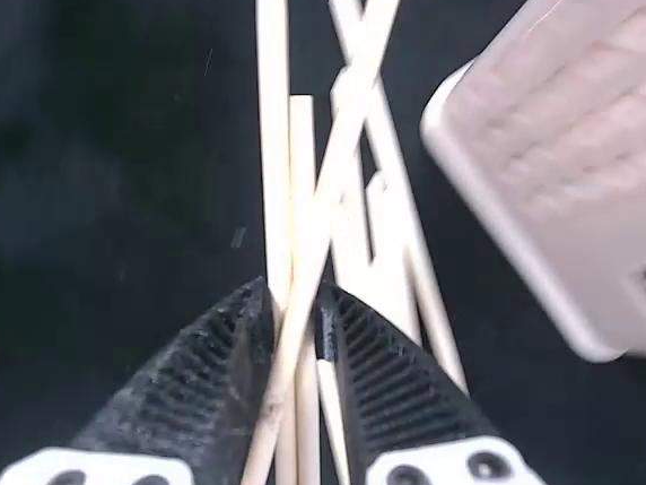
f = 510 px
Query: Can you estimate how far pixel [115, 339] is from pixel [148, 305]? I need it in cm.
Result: 1.8
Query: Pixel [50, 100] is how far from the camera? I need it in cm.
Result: 21.2
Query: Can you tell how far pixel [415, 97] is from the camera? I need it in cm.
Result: 23.1
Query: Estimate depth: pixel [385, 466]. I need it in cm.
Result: 8.0
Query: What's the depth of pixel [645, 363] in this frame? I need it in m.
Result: 0.233
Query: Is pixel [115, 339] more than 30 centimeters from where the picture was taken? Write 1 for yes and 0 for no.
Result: 0
